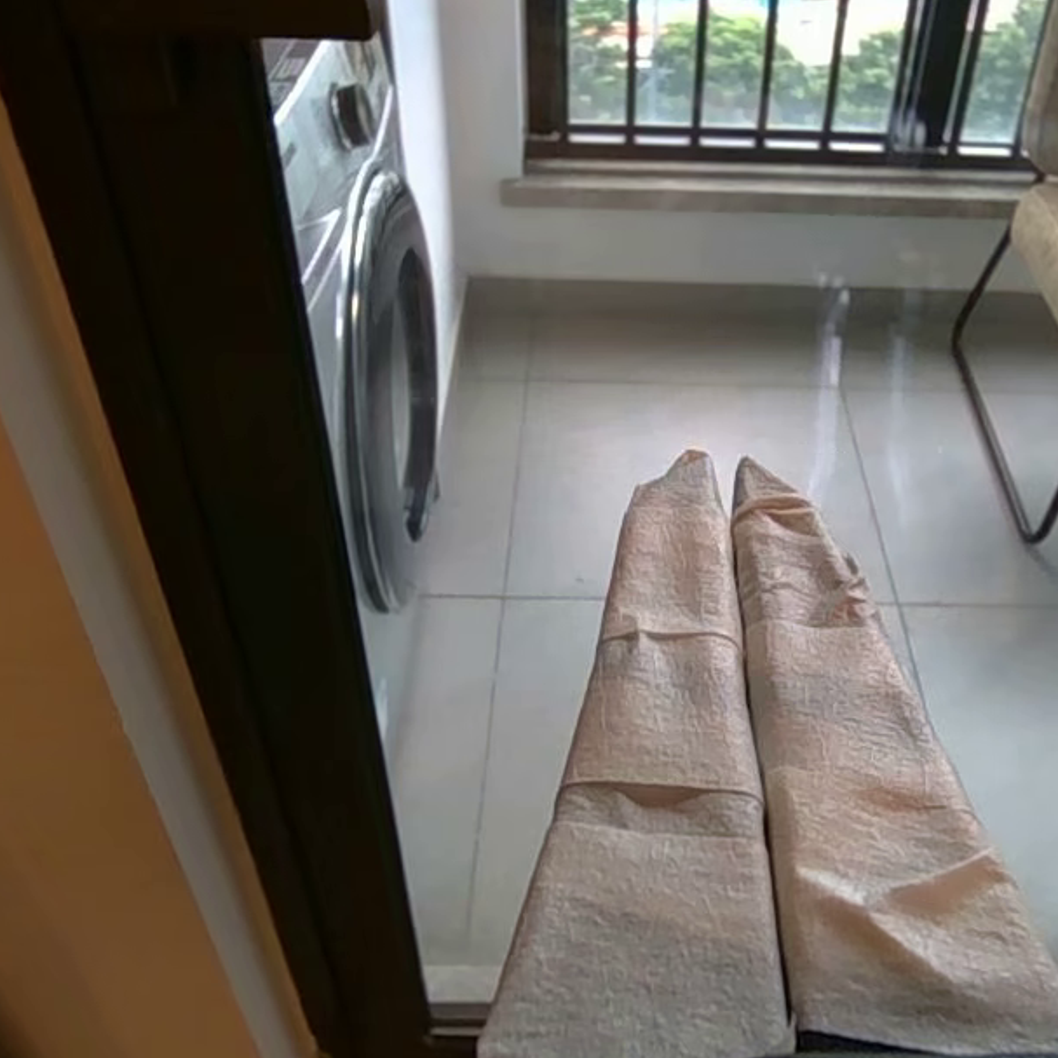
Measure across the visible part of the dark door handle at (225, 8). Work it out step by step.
Physical size ≈ 11.8 cm
Edges: (59, 4), (374, 13)
Size in pixels = √((374 - 59)² + (13 - 4)²) = 315 px
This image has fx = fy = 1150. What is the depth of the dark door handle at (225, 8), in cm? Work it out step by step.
Depth = focal length × physical size / size in pixels = 1150 × 11.8 / 315 = 43.1 cm
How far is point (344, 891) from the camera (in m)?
0.879
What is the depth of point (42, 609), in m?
0.563
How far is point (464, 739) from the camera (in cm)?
141.1
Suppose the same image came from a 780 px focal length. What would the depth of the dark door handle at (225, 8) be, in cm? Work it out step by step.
Depth = focal length × physical size / size in pixels = 780 × 11.8 / 315 = 29.2 cm
